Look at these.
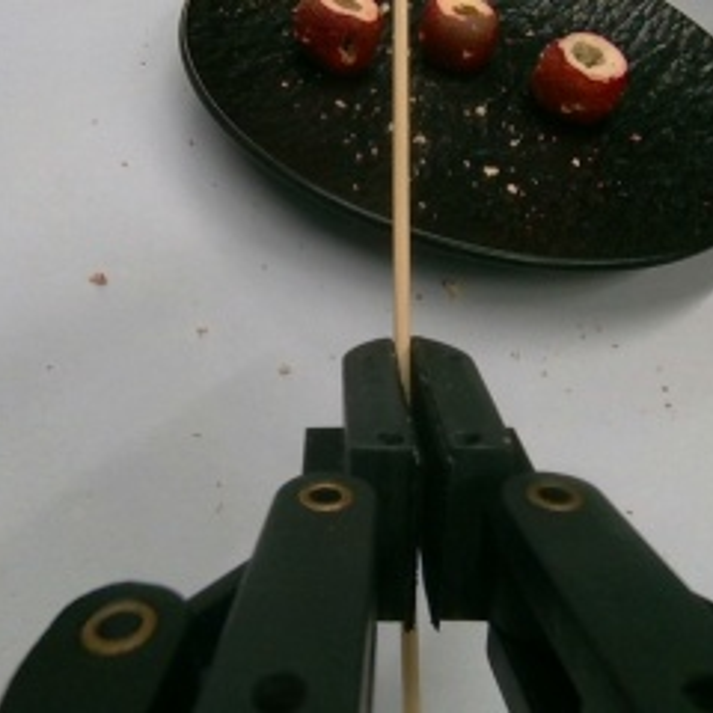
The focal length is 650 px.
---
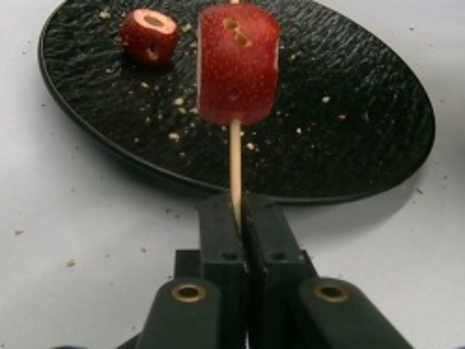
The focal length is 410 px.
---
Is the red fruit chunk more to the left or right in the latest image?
Left.
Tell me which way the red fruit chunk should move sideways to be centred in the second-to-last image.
Left.
